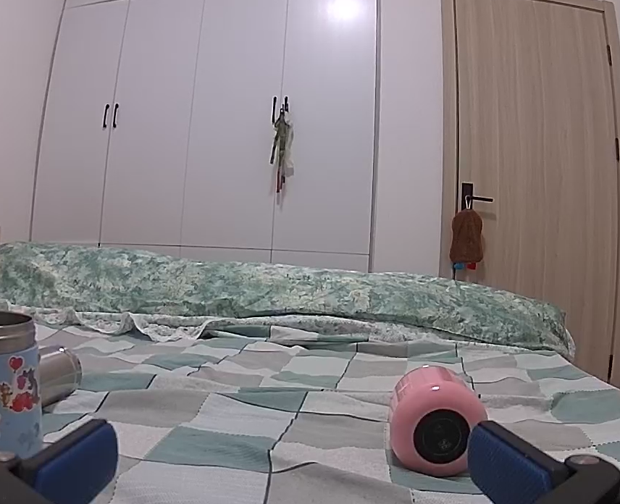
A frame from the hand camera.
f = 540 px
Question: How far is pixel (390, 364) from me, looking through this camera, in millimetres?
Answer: 926 millimetres.

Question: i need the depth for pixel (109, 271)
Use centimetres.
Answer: Pixel (109, 271) sits about 136.1 centimetres away.

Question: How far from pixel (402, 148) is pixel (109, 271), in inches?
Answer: Close to 56.8 inches.

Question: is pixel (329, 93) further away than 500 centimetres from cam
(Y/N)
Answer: N

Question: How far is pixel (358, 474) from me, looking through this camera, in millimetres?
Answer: It's about 356 millimetres away.

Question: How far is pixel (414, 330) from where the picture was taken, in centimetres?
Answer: Roughly 109.2 centimetres.

